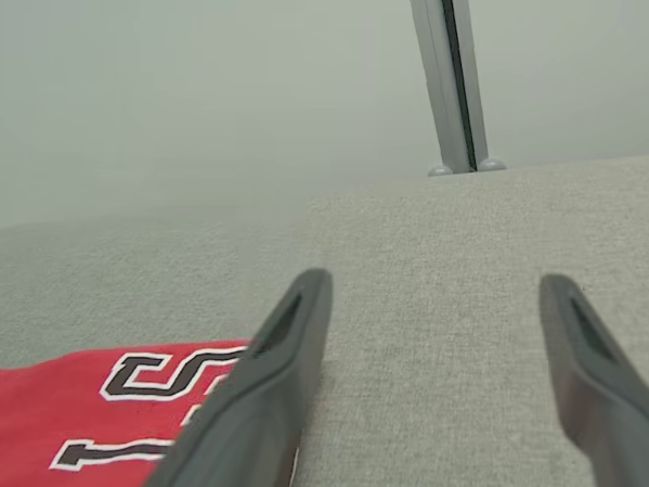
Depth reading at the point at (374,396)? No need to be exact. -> 23 cm.
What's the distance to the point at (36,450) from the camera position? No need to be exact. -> 22 cm.
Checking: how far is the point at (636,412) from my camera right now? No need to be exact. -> 7 cm.
